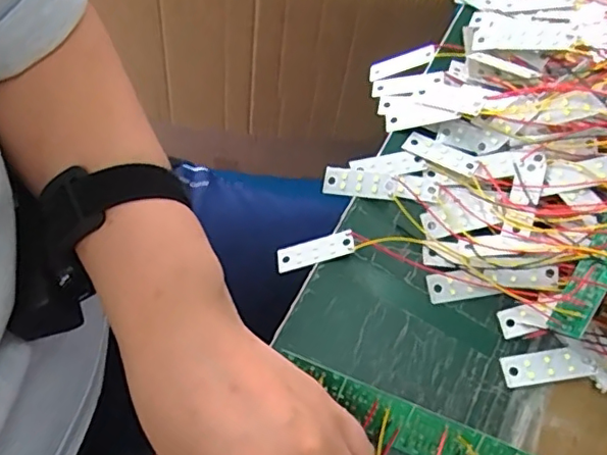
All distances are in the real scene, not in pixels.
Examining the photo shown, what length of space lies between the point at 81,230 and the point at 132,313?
0.174 feet

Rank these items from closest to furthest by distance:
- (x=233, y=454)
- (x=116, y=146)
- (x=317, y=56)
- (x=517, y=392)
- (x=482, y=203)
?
1. (x=233, y=454)
2. (x=116, y=146)
3. (x=517, y=392)
4. (x=482, y=203)
5. (x=317, y=56)

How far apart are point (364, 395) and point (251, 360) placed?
70 millimetres

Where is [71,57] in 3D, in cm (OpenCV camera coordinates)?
(-11.7, -8.5, 28.8)

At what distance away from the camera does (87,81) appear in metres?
0.29

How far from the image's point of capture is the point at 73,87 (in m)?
0.28

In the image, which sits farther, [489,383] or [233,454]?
[489,383]

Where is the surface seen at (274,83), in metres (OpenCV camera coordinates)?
(-0.043, -0.215, 0.864)

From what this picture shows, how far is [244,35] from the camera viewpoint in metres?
0.80

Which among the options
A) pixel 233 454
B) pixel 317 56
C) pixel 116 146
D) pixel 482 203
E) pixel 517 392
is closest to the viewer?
pixel 233 454

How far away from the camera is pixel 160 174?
28.9cm

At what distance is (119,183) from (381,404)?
16.7 cm

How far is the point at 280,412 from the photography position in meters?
0.23

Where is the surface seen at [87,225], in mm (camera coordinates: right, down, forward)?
(-101, -1, 267)

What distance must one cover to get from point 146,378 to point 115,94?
0.15 metres

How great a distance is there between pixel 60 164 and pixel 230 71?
1.985 feet

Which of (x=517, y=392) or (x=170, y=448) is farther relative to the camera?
(x=517, y=392)

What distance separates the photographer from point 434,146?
367 mm

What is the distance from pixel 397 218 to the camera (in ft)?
1.13

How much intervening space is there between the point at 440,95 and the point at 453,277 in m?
0.12

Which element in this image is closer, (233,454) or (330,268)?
(233,454)

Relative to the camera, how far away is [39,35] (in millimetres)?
280

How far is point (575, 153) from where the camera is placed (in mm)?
336
